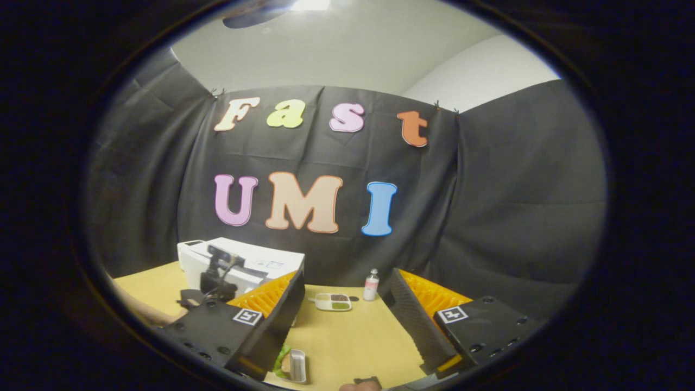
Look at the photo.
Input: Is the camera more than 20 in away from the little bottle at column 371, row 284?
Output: yep
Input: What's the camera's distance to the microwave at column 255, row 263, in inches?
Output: Depth: 18.9 in.
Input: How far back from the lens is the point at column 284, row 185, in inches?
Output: Roughly 32.3 in.
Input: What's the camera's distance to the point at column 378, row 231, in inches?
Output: The camera is 34.2 in from the point at column 378, row 231.
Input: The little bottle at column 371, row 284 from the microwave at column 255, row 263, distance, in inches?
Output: Roughly 19.7 in in a straight line.
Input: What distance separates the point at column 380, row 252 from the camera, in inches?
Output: The camera is 34.3 in from the point at column 380, row 252.
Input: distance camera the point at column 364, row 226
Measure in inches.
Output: Depth: 34.0 in.
